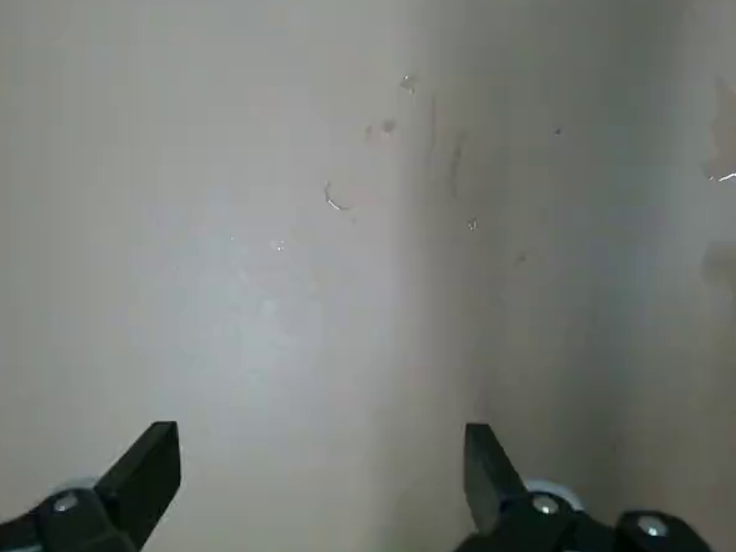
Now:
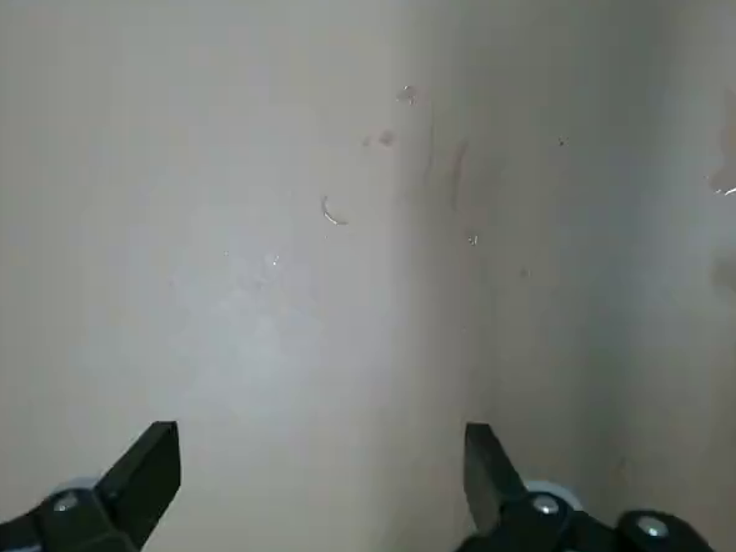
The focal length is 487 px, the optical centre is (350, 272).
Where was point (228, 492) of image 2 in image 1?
[232, 476]
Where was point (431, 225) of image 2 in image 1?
[432, 213]
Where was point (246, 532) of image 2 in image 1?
[250, 515]
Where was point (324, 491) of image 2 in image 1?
[326, 475]
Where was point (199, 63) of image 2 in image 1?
[205, 54]
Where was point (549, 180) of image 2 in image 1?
[547, 169]
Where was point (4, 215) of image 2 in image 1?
[15, 203]
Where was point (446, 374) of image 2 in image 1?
[446, 359]
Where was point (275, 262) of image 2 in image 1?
[279, 249]
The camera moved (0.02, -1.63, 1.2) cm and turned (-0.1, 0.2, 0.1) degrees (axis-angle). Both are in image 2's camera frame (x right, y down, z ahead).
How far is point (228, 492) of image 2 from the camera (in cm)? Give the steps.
Match in image 1: (232, 476)
Lens distortion: small
Without the rotation = (232, 476) rotated by (0.1, -0.2, -0.1) degrees = (231, 475)
Shift in y = 475 - 492 = -17 px
Pixels from centre = 475 - 272 = 203 px
Depth = (focal length * move down - pixels from centre * move ahead) / shift = (487 * (-1.63) - 203 * 1.2) / (-17) = (-793.81 - 243.6) / (-17) = -1037.41 / (-17) = 61.0 cm
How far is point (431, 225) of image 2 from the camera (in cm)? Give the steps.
Match in image 1: (432, 213)
Lens distortion: small
Without the rotation = (432, 213) rotated by (0.1, -0.2, -0.1) degrees = (430, 212)
Shift in y = 212 - 225 = -13 px
Pixels from centre = 212 - 272 = -60 px
Depth = (focal length * move down - pixels from centre * move ahead) / shift = (487 * (-1.63) - (-60) * 1.2) / (-13) = (-793.81 - (-72)) / (-13) = -721.81 / (-13) = 55.5 cm
